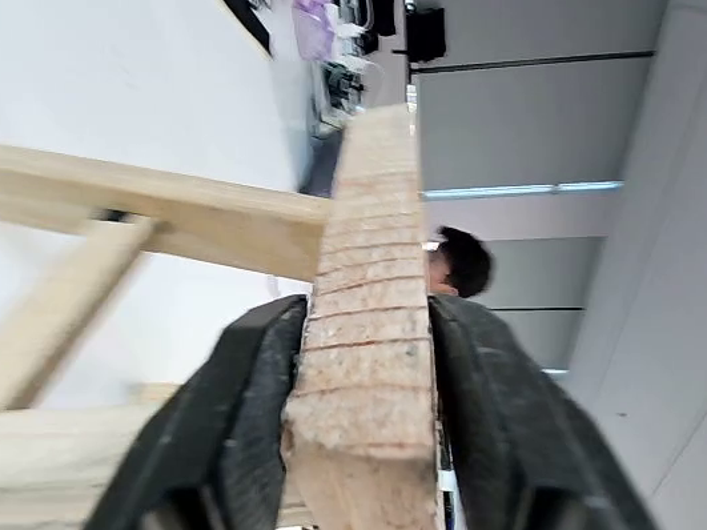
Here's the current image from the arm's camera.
**Question:** Let me know how far beyond point (376, 187) point (165, 25) sits along the viewing direction. I need it in m.
**Answer:** 0.25m

**Question:** Find the depth of point (246, 101). I need it in m.
**Answer:** 0.56m

**Question:** What depth would a depth sensor at the camera report for point (378, 452), in m?
**Answer:** 0.06m

**Question:** Depth of point (121, 72) from the viewer, in m?
**Answer:** 0.32m

**Question:** What depth does the camera see point (297, 358) at, in m?
**Answer:** 0.08m

